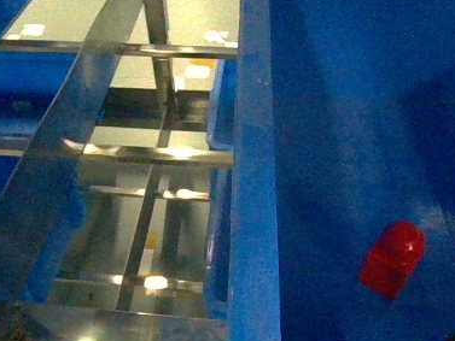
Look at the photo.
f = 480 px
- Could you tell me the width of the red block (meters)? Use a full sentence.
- The red block is approximately 0.03 metres in width.
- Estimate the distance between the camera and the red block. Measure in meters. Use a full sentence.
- From the viewpoint of this photo, the red block is 0.33 metres away.
